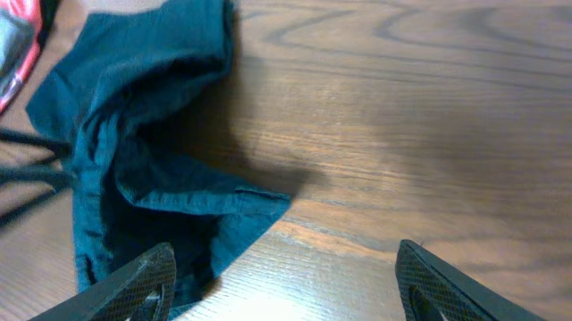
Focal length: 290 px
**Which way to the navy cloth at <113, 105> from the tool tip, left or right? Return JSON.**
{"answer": "left"}

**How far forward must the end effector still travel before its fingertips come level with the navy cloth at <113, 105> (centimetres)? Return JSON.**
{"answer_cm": 17.9}

